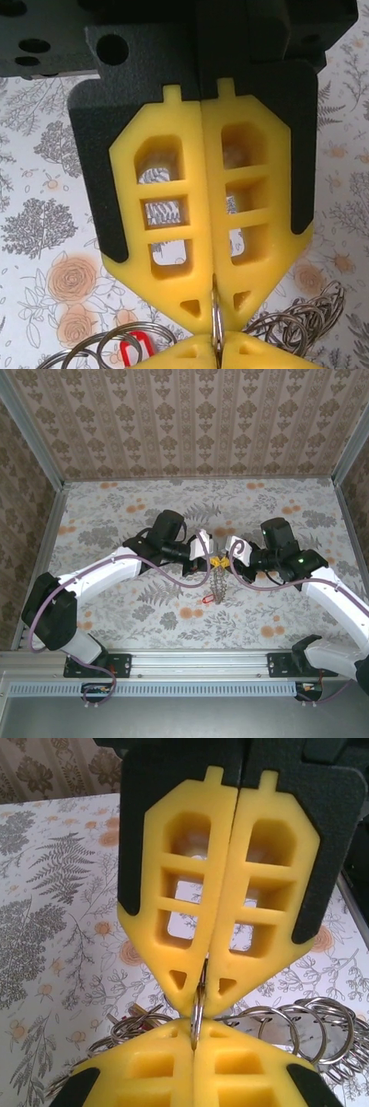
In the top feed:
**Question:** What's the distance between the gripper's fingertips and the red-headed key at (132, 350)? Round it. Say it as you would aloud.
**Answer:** twenty centimetres

